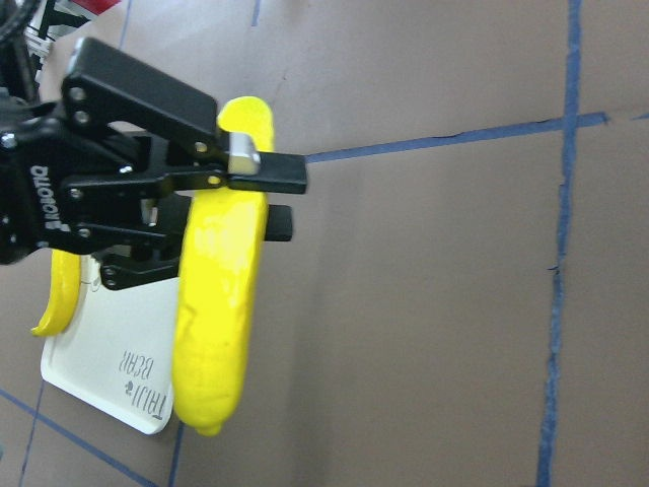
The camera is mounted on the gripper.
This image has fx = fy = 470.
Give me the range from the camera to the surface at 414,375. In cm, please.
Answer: 39
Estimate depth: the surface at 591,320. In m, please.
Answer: 0.32
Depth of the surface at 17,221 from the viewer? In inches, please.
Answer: 9
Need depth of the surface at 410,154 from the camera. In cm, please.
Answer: 44
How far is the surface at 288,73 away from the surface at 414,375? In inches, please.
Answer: 15
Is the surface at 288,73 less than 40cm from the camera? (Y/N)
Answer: N
